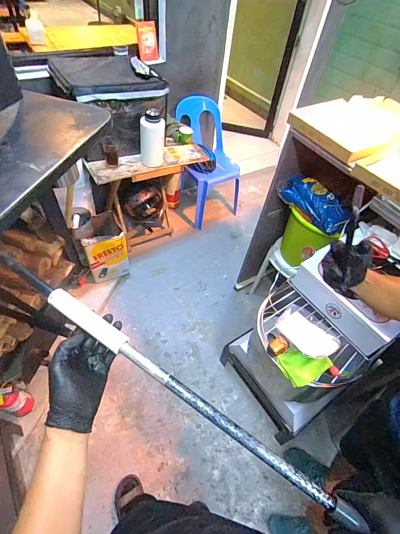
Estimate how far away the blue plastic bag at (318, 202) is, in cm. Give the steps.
Opposite edges: (286, 180), (344, 226)
True span: about 31.6 cm
Span in the image = sqrt((344 - 286)^2 + (226 - 180)^2) = 74 px
Focal length: about 290 px
Distance from the camera = focal length * true span / span in the image = 290 * 31.6 / 74 = 123.8 cm
